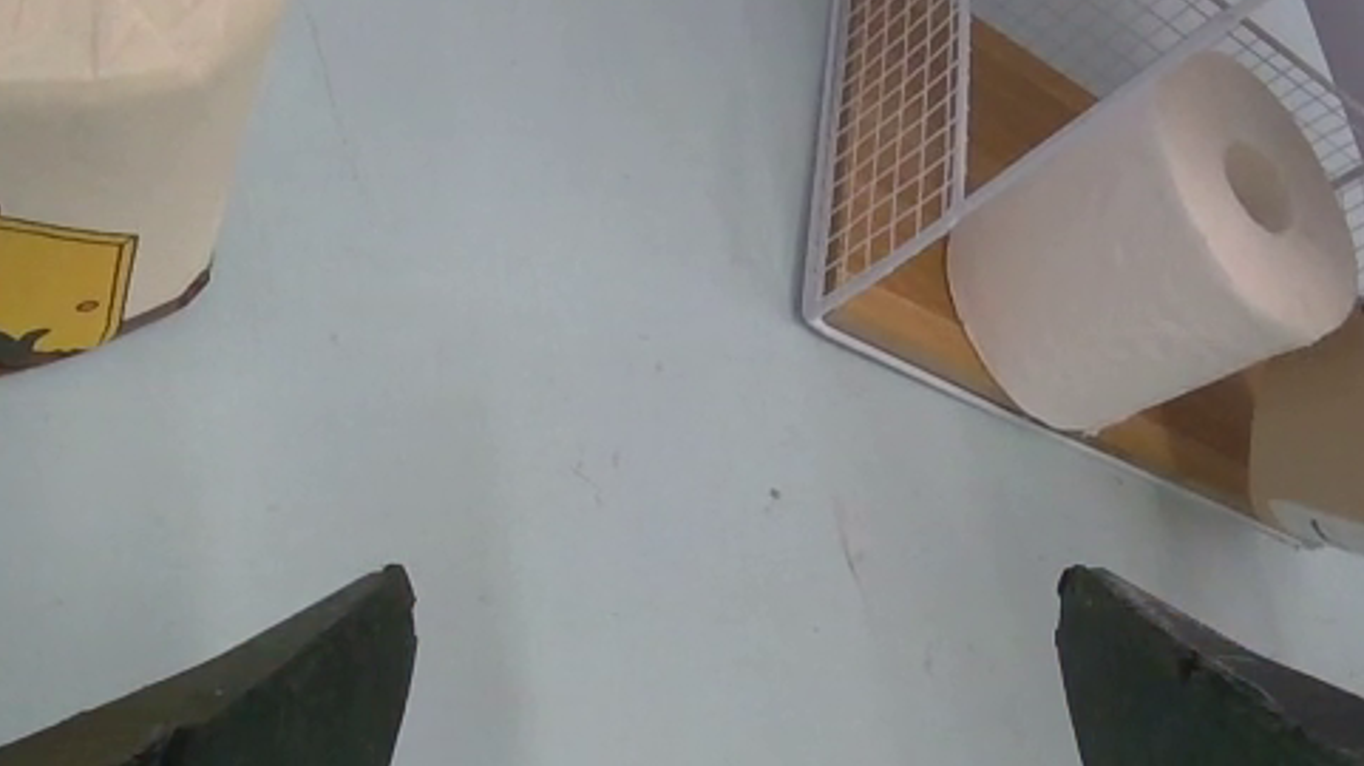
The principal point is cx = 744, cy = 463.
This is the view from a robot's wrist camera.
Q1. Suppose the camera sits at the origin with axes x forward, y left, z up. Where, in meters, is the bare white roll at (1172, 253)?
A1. [0.358, -0.139, 0.068]

